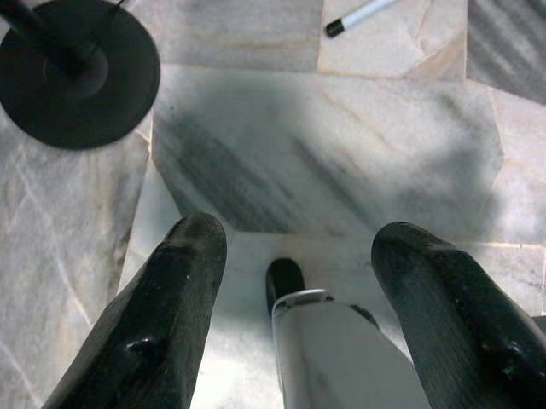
Does the spot at pixel x=268, y=193 lie beyond 200 cm of the camera?
A: No
B: Yes
Answer:
A
Does the spot at pixel x=446, y=112 lie beyond 130 cm of the camera?
A: No
B: Yes
Answer:
A
Does the spot at pixel x=322, y=144 lie beyond 30 cm of the camera?
A: No
B: Yes
Answer:
B
Does the spot at pixel x=426, y=184 lie beyond 100 cm of the camera?
A: Yes
B: No
Answer:
B
Does the spot at pixel x=380, y=254 lie beyond 6 cm of the camera?
A: No
B: Yes
Answer:
B
Does the spot at pixel x=120, y=89 lie beyond 200 cm of the camera?
A: No
B: Yes
Answer:
A
I need the actual distance from the spot at pixel x=380, y=254 to the spot at pixel x=96, y=152, not the on-screen one.
A: 68 cm
B: 36 cm
Answer:
A
What's the z-distance of the spot at pixel x=96, y=152 from the camera?
A: 66 cm
B: 39 cm
Answer:
A
